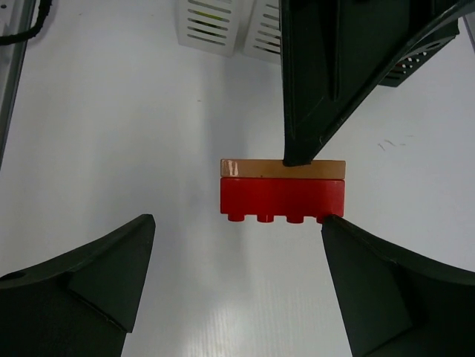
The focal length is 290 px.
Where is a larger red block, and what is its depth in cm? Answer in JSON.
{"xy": [295, 198], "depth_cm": 14.8}
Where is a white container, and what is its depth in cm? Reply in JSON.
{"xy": [208, 22], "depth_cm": 35.7}
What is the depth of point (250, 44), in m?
0.390
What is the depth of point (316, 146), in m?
0.140
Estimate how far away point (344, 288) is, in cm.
12.0
